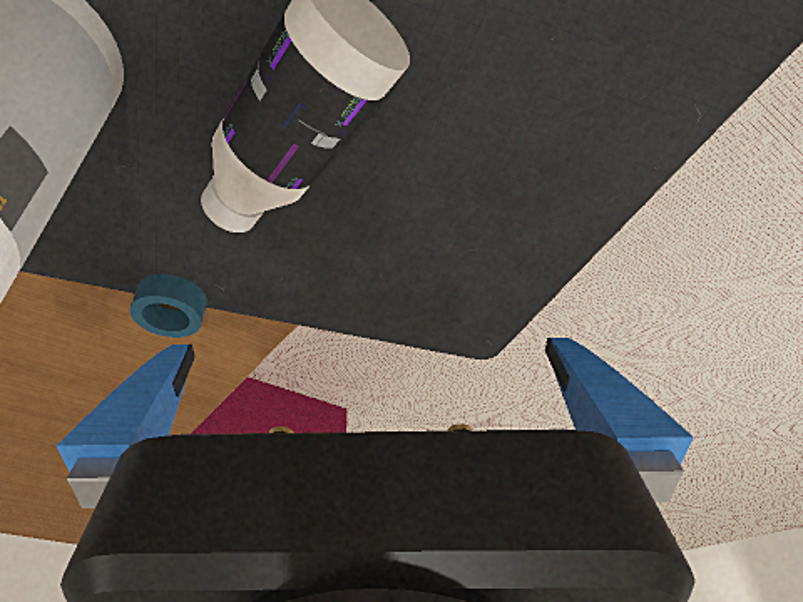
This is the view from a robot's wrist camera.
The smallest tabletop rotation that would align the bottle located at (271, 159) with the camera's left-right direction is 50 deg.
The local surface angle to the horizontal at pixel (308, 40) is 39 deg.
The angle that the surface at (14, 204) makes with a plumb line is 0 deg.
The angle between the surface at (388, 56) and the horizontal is 90 deg.
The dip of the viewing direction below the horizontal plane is 39 deg.
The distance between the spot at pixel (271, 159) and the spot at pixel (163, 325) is 8 inches.
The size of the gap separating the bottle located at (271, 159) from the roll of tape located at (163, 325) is 4 inches.
